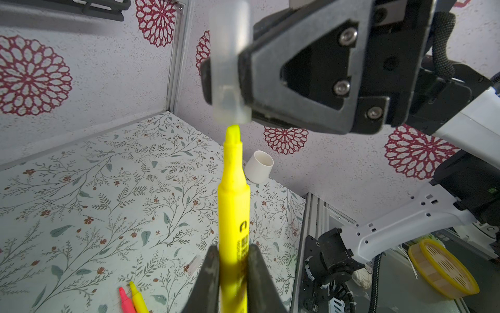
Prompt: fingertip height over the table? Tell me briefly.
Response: The drop is 339 mm.

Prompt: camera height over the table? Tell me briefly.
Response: It's 432 mm up.

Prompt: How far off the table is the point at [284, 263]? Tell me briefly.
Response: Its height is 0 mm.

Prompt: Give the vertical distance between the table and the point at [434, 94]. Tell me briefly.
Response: It's 439 mm up.

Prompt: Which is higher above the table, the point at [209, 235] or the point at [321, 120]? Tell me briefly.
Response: It's the point at [321, 120].

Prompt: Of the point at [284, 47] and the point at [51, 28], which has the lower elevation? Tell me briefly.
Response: It's the point at [51, 28].

